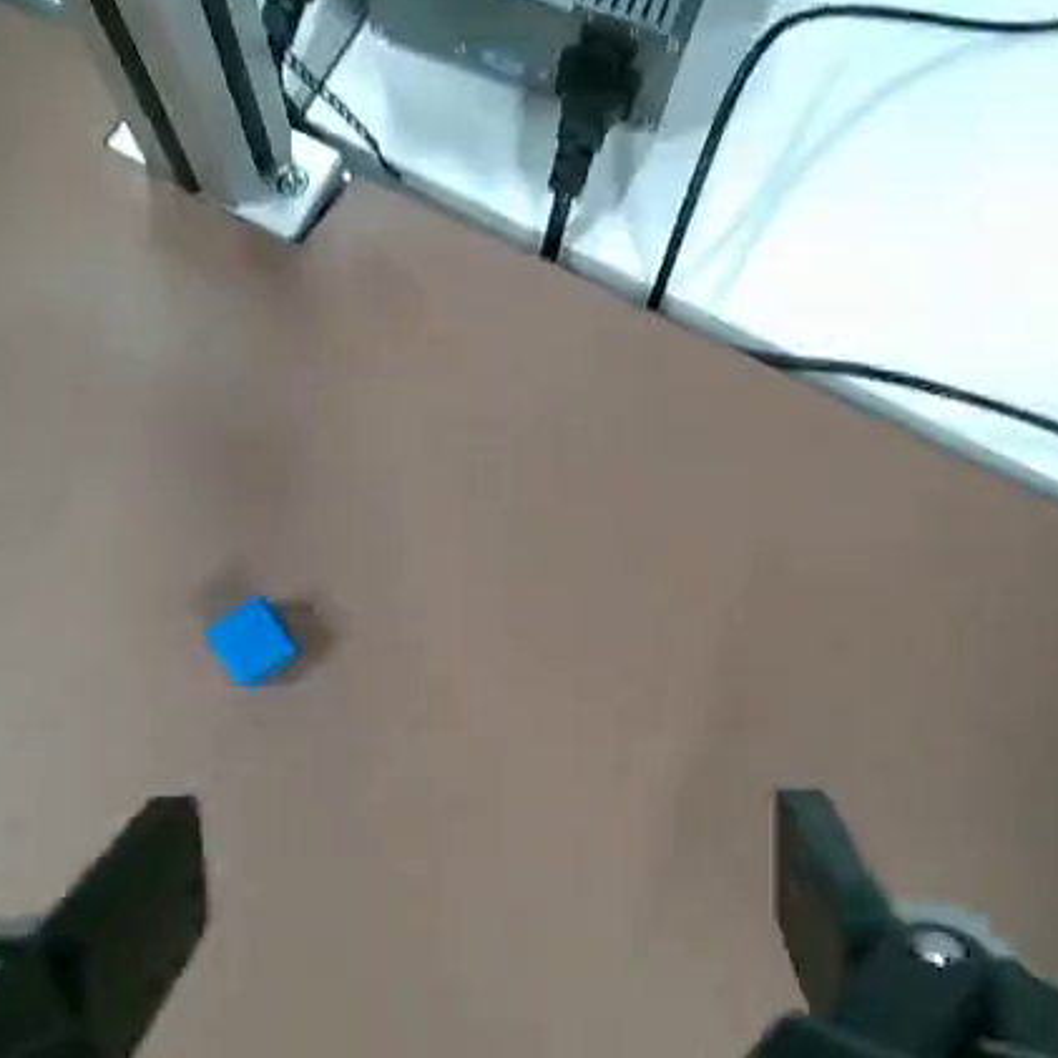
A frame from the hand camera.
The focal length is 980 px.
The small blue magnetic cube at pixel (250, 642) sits 30.4 cm from the camera.
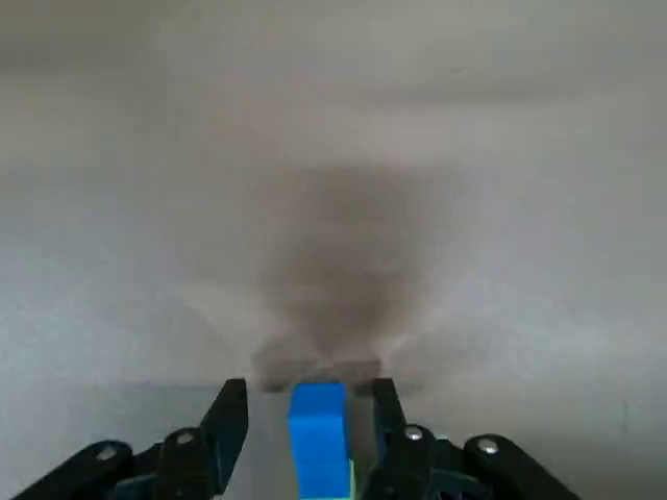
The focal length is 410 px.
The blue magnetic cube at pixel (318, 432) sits 13.2 cm from the camera.
